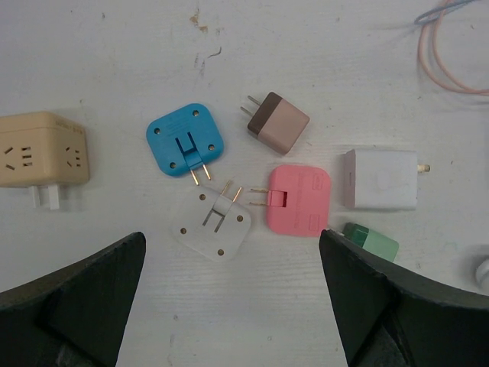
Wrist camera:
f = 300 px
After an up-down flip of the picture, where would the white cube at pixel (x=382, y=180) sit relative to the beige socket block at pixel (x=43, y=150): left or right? Right.
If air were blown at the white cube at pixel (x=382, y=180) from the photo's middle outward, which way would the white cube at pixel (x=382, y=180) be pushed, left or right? Right.
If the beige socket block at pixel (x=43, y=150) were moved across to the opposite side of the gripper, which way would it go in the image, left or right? Right.
